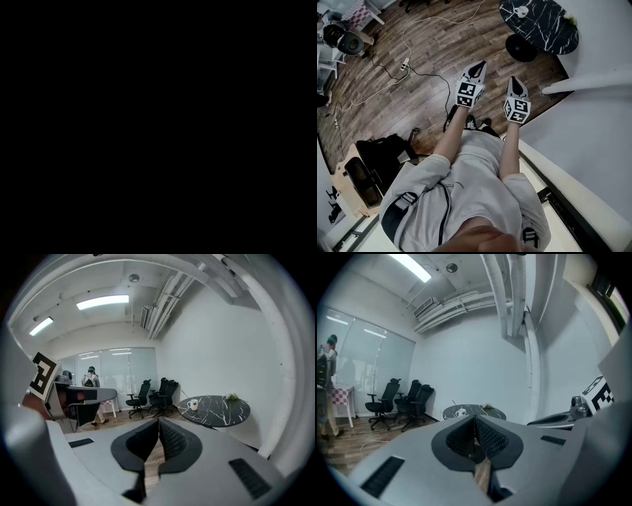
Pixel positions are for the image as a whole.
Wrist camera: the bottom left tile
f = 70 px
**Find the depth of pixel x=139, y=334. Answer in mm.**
~2938 mm

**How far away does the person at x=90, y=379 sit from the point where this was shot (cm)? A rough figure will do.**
~156 cm

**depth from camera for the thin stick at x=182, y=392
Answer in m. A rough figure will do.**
~2.00 m

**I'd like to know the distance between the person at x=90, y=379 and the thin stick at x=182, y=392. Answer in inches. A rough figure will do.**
~99 in

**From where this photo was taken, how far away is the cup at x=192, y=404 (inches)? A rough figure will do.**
~28 in

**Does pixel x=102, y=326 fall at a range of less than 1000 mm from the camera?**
nope

